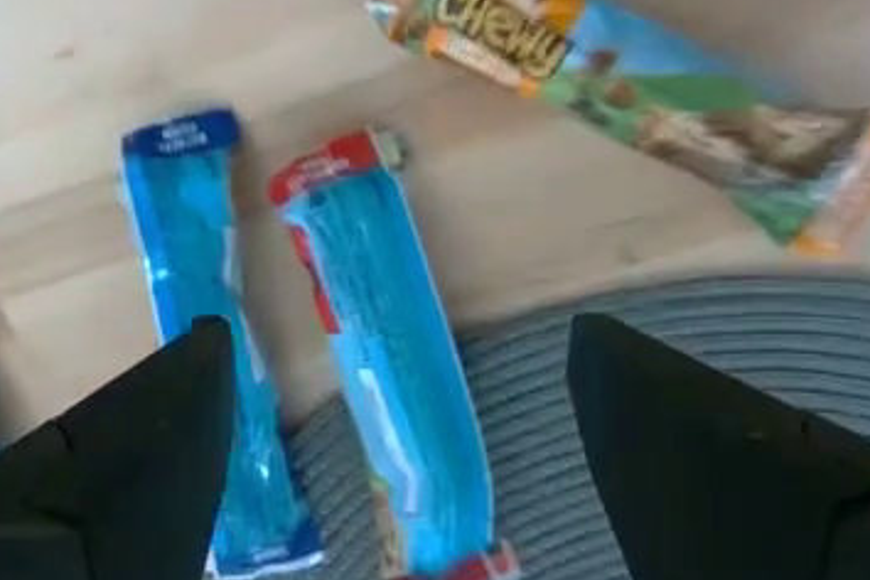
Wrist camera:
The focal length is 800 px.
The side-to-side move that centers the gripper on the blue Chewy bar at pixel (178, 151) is 55 millimeters left.
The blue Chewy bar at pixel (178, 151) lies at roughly 213 millimeters from the camera.
